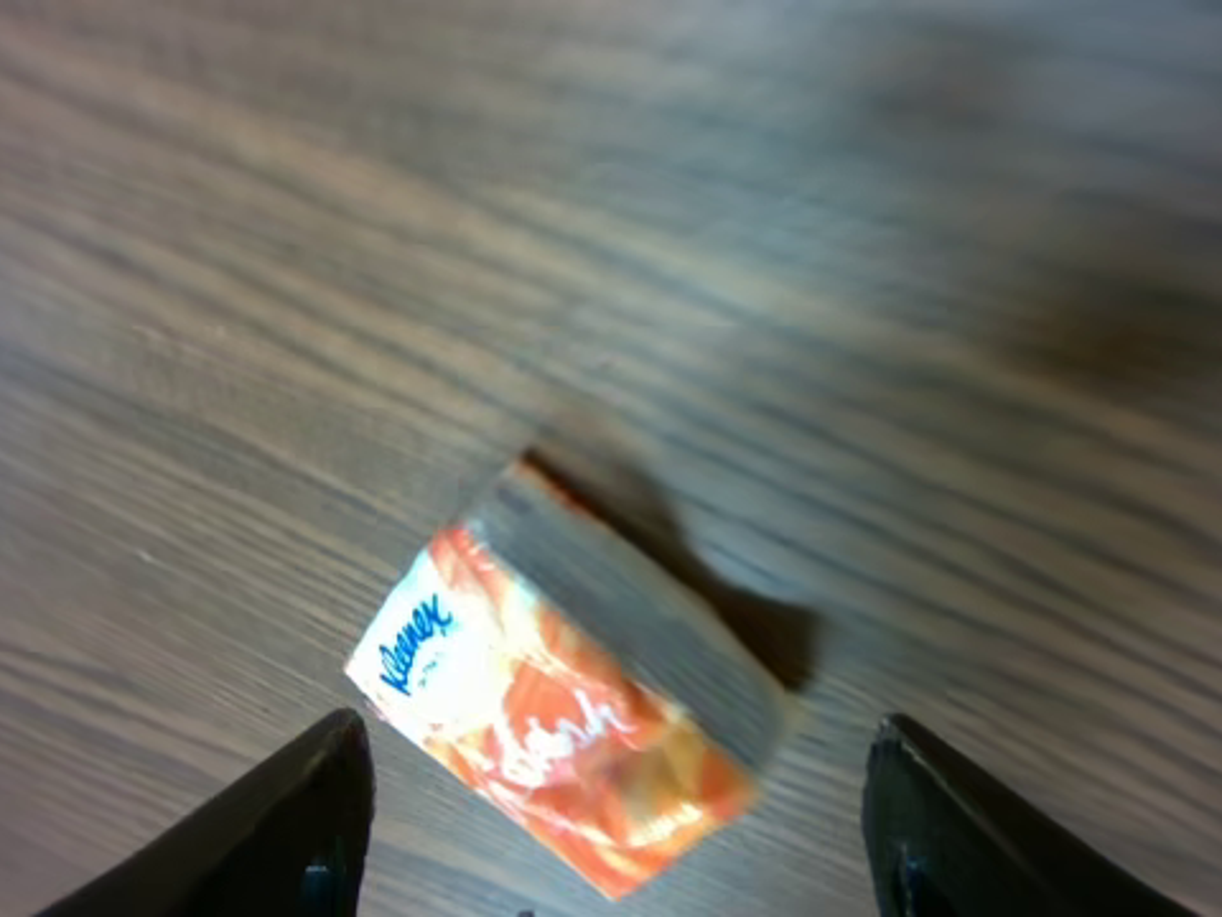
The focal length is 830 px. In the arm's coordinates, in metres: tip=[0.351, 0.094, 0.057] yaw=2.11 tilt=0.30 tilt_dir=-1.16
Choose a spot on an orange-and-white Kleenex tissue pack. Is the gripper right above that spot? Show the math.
Orange-and-white Kleenex tissue pack: at (561, 673)
Spot straight below the gripper: (721, 515)
Error right in the image ≈ -0.020 m
Error up in the image ≈ -0.017 m
Image right, in the arm's axes = (cos(yaw), sin(yaw)) = (cos(2.11), sin(2.11)) = (-0.513, 0.858)
Image up, in the arm's axes = (-sin(yaw), cos(yaw)) = (-0.858, -0.513)
Move = error right · image right + error up · image up = -0.020 · (-0.513, 0.858) + (-0.017) · (-0.858, -0.513) = (0.025, -0.008) m
Goal = tip + move = (0.351, 0.094) + (0.025, -0.008) = (0.376, 0.086) m
Distance to move = √(0.025² + (-0.008)²) = 0.026 m
Lined up (within 0.02 m)? 0.026 ≥ 0.02, so no
